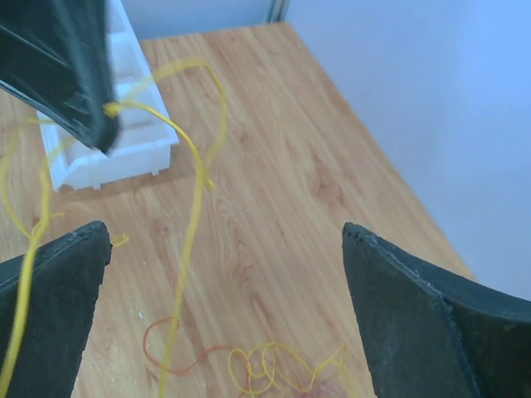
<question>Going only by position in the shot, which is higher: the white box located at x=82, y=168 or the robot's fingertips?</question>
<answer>the white box located at x=82, y=168</answer>
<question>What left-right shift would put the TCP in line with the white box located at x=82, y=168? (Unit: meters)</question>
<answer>left 0.21 m</answer>
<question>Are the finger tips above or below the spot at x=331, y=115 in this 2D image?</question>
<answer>below</answer>
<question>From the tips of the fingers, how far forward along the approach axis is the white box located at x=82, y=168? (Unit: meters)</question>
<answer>0.28 m</answer>
